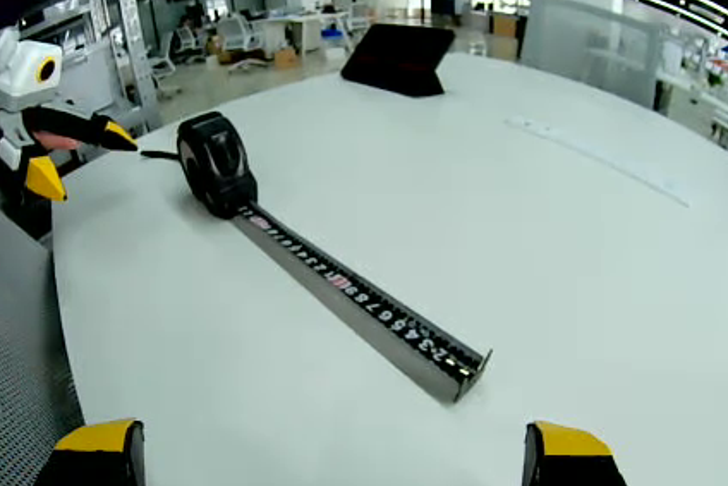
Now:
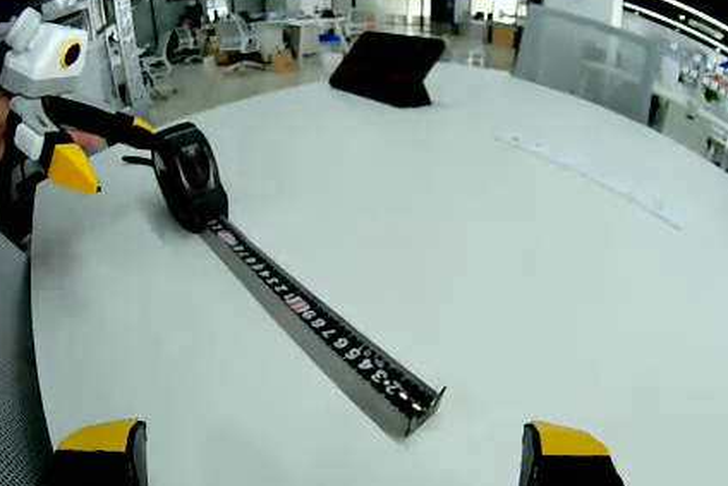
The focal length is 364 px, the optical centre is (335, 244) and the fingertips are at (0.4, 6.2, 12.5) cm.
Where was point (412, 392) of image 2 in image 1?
[459, 358]
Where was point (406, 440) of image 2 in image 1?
[454, 404]
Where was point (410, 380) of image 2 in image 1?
[456, 347]
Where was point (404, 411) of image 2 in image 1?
[453, 375]
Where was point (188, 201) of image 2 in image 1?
[218, 188]
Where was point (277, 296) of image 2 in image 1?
[317, 274]
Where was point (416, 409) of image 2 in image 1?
[464, 373]
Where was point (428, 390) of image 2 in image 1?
[474, 355]
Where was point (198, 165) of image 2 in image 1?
[228, 152]
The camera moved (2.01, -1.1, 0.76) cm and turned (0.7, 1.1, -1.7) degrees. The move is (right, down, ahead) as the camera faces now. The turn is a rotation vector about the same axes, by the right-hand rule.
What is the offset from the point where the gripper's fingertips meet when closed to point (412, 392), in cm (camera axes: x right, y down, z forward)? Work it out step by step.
In image 1: (459, 358)
Lens distortion: too large to triangulate
Estimated depth ≈ 16.7 cm
Right of the camera ≈ 3.8 cm
Down from the camera ≈ 7.3 cm
From the fingertips = (right, down, depth) - fingertips = (3.8, 7.3, 16.7) - (0.4, 6.2, 12.5) = (3.4, 1.1, 4.2) cm
Between the fingers? no
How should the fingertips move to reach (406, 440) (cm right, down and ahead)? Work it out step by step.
In image 1: (454, 404)
Lens distortion: too large to triangulate
Estimated depth ≈ 15.7 cm
Right of the camera ≈ 3.4 cm
Down from the camera ≈ 9.5 cm
From the fingertips = (right, down, depth) - fingertips = (3.4, 9.5, 15.7) - (0.4, 6.2, 12.5) = (3.0, 3.3, 3.2) cm
Between the fingers? no
